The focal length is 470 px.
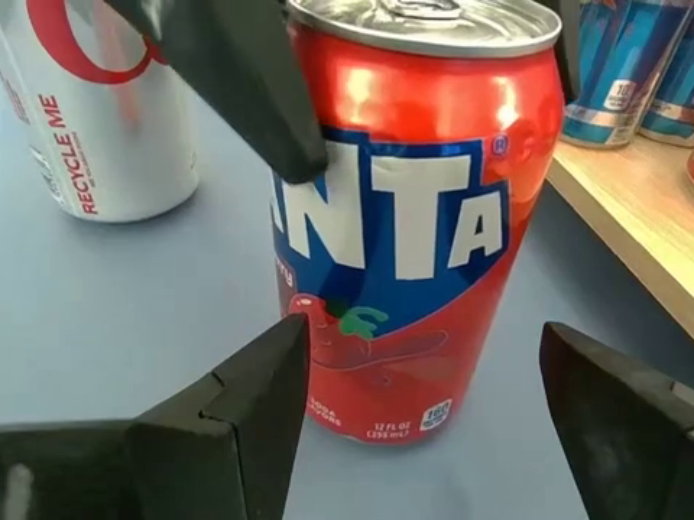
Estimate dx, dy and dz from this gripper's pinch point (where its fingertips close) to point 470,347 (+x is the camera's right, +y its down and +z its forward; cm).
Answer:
(1.3, 0.4, 1.3)

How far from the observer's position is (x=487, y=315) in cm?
11.8

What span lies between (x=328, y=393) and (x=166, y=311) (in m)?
0.09

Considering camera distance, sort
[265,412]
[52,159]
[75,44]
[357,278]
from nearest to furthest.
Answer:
1. [265,412]
2. [357,278]
3. [75,44]
4. [52,159]

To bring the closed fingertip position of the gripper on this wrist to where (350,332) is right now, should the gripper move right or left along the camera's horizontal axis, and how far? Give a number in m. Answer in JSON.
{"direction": "left", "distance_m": 0.019}

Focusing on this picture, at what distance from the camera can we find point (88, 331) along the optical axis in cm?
17.9

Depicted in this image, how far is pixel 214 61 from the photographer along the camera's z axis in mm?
72

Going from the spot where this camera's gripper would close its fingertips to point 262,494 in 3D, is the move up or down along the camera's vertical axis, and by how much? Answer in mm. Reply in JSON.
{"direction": "down", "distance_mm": 18}

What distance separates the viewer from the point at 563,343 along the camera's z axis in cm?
8.8

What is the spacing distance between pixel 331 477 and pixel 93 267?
13.5 centimetres

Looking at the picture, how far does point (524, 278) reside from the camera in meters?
0.21

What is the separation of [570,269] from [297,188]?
0.562 feet

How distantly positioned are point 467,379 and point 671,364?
3.99 inches

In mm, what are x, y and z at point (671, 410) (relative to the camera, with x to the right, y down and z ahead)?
(45, 21, 61)

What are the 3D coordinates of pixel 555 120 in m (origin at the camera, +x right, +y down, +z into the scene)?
(0.042, -0.028, 0.090)

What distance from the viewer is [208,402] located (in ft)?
0.22

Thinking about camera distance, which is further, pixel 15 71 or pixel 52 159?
pixel 52 159

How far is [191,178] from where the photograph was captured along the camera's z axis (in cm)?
23.5

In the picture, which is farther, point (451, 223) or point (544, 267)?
point (544, 267)

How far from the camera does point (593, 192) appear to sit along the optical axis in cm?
19.0

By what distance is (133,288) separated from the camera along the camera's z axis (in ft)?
0.64

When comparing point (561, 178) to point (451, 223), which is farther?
point (561, 178)

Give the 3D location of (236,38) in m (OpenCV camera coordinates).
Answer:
(-0.016, -0.033, 0.071)

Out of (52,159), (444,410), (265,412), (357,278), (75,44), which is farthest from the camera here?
(52,159)

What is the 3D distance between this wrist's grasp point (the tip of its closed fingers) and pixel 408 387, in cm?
2.0

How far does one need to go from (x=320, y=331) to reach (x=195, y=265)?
11.1cm

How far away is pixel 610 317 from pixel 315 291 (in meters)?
0.15
